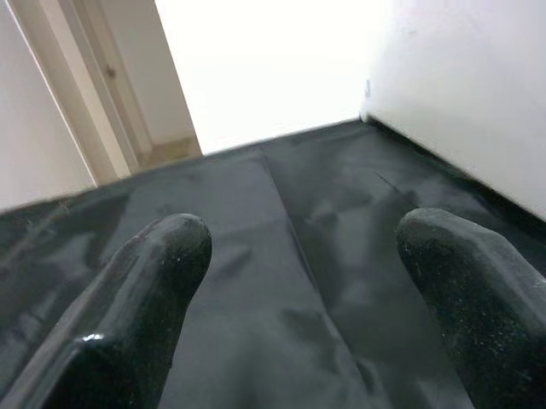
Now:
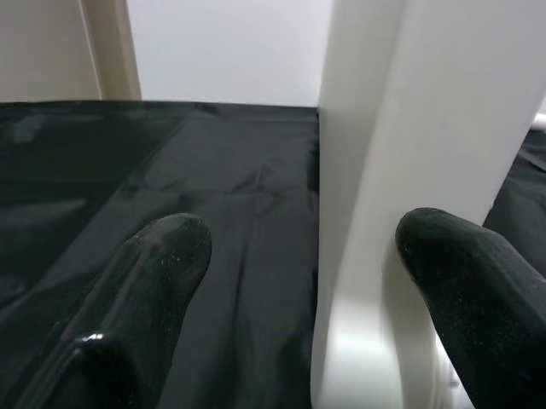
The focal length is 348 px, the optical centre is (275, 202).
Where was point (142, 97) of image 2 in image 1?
[206, 152]
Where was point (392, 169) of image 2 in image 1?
out of view
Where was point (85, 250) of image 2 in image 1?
[342, 288]
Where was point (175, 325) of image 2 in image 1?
on the gripper
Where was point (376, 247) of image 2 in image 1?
out of view
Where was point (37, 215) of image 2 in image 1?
[264, 275]
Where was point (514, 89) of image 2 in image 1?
out of view
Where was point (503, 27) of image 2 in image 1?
out of view
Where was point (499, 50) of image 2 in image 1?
out of view
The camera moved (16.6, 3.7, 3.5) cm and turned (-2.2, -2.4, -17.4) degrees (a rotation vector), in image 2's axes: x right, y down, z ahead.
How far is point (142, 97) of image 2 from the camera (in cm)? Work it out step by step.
In image 1: (206, 152)
Lens distortion: small
Without the rotation = (206, 152) rotated by (2.2, 2.4, 17.4) degrees = (240, 123)
Shift in x = 240 - 142 = 98 px
Pixels from centre = 240 - 275 = -35 px
Depth = (focal length · move right - pixels from centre · move ahead) / shift = (348 · 16.6 - (-35) · 3.5) / 98 = (5776.8 - (-122.5)) / 98 = 5899.3 / 98 = 60.2 cm
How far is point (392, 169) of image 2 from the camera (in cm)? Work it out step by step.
In image 1: out of view, so can't triangulate
Depth by eye ≈ 9.8 cm
